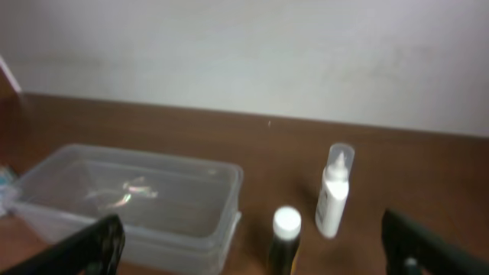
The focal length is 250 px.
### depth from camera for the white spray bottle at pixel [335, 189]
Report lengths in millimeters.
323 mm

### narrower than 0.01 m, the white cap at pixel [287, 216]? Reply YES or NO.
NO

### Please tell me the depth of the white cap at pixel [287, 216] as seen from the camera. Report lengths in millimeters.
270 mm

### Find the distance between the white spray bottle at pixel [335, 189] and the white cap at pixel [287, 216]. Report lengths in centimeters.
9 cm

